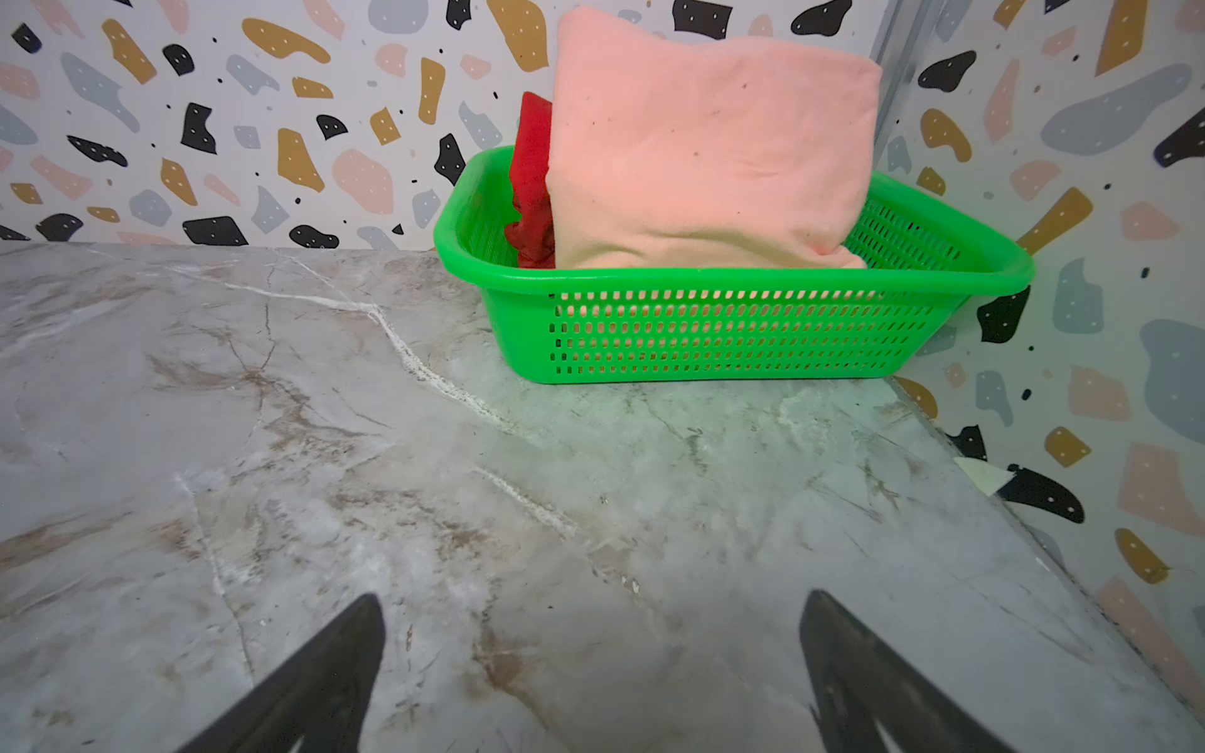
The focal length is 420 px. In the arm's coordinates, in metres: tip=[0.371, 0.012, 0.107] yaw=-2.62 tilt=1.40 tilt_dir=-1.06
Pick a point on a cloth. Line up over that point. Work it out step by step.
Cloth: pixel (709, 160)
Where the gripper would land: (574, 751)
Error right in the picture ≈ 0.076 m
Error up in the picture ≈ 0.244 m
Picture right, in the arm's axes = (cos(yaw), sin(yaw)) = (cos(-2.62), sin(-2.62)) = (-0.867, -0.498)
Picture up, in the arm's axes = (-sin(yaw), cos(yaw)) = (0.498, -0.867)
Move = error right * picture right + error up * picture up = 0.076 * (-0.867, -0.498) + 0.244 * (0.498, -0.867) = (0.056, -0.249) m
Goal = tip + move = (0.371, 0.012) + (0.056, -0.249) = (0.427, -0.237) m
Distance to move = sqrt(0.056^2 + (-0.249)^2) = 0.255 m
Lined up already (within 0.02 m)? 0.255 >= 0.02, so no
